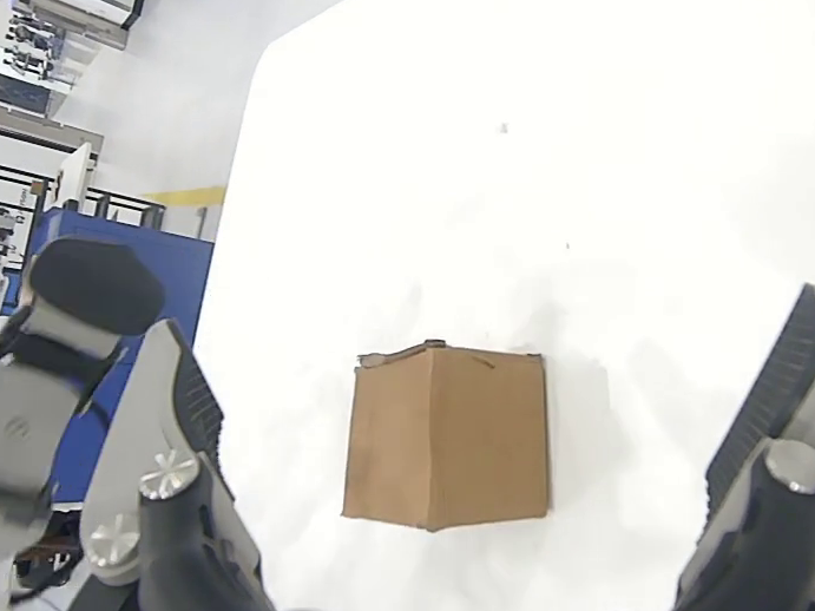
The range from the camera to the cardboard at pixel (445, 429) is 27.2 centimeters.
The cardboard at pixel (445, 429) is roughly 10.6 centimeters across.
